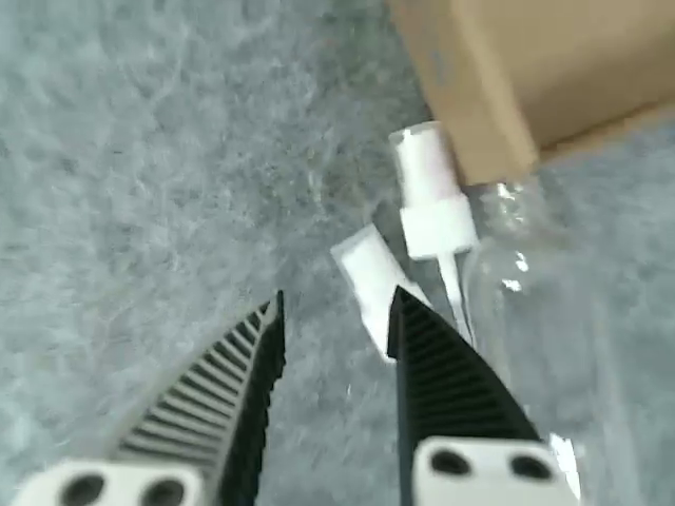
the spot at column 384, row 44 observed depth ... 17 centimetres
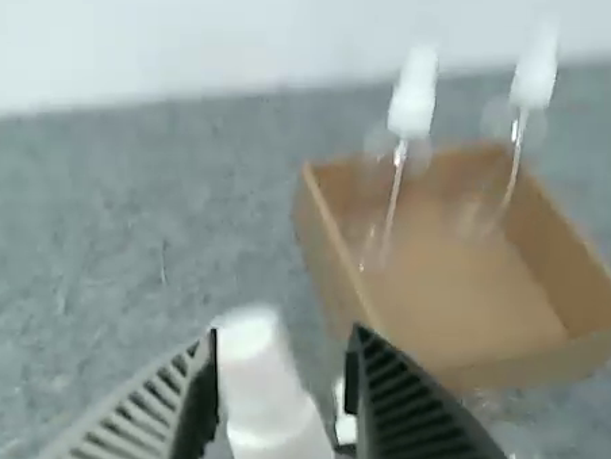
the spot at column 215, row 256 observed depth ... 40 centimetres
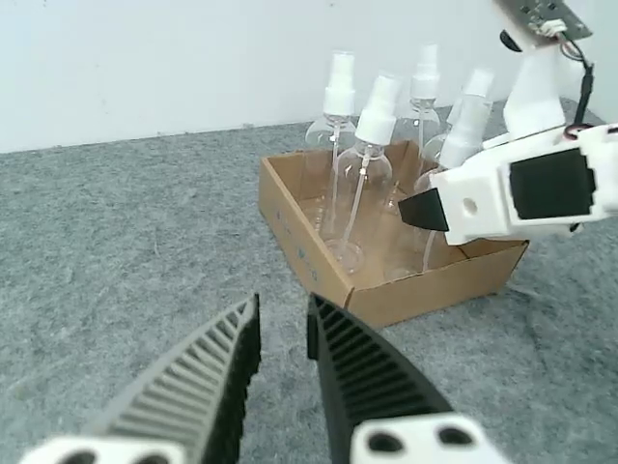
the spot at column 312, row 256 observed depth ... 30 centimetres
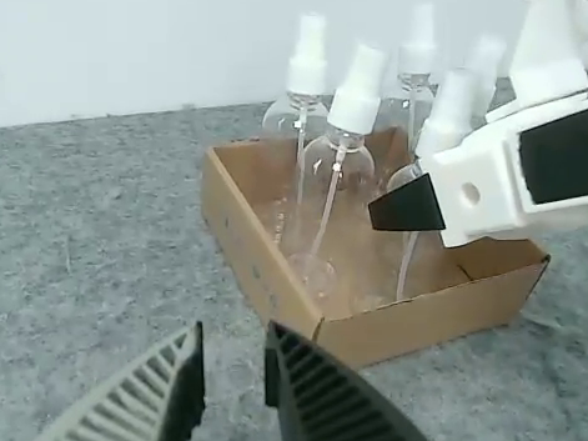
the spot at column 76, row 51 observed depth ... 44 centimetres
